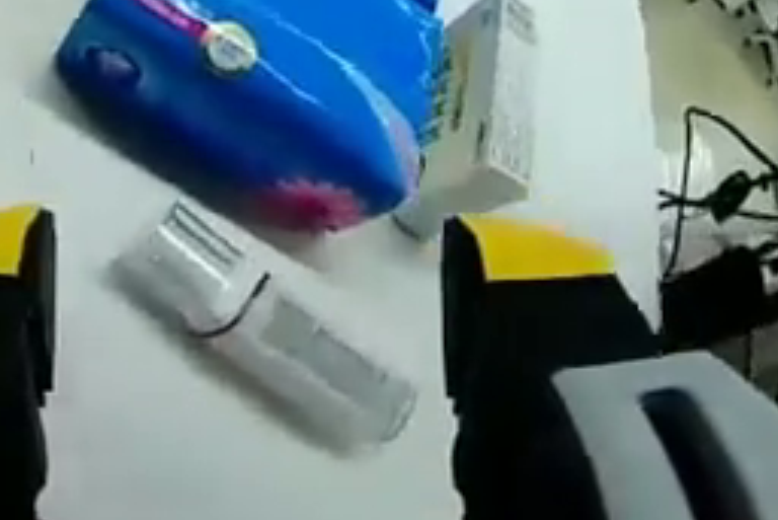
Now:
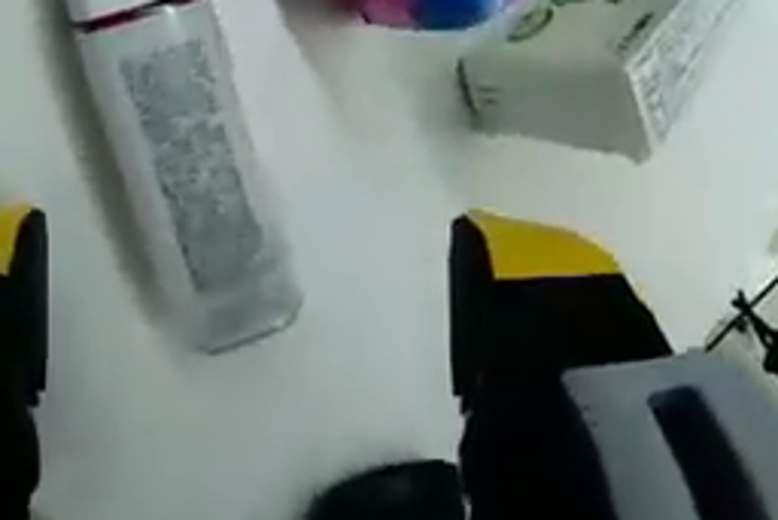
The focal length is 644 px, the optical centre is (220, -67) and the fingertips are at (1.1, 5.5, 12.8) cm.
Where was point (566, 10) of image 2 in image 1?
[431, 149]
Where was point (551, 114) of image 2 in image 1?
[461, 208]
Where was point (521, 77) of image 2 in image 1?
[431, 202]
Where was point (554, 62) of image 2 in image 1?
[445, 184]
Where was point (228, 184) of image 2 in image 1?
[342, 351]
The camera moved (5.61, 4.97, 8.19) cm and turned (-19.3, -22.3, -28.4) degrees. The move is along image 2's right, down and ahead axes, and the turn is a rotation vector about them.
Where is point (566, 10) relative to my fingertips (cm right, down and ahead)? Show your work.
In image 1: (431, 149)
Lens distortion: too large to triangulate
Estimated depth ≈ 16.6 cm
Right of the camera ≈ 10.0 cm
Down from the camera ≈ 2.2 cm
Offset = (right, down, depth) − fingertips = (10.0, 2.2, 16.6) − (1.1, 5.5, 12.8) = (8.9, -3.3, 3.8) cm
If I closed now, would that point be between the fingertips? no
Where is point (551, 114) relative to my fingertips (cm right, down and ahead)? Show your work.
In image 1: (461, 208)
Lens distortion: too large to triangulate
Estimated depth ≈ 15.1 cm
Right of the camera ≈ 8.9 cm
Down from the camera ≈ 4.8 cm
Offset = (right, down, depth) − fingertips = (8.9, 4.8, 15.1) − (1.1, 5.5, 12.8) = (7.8, -0.7, 2.3) cm
If I closed now, would that point be between the fingertips? no
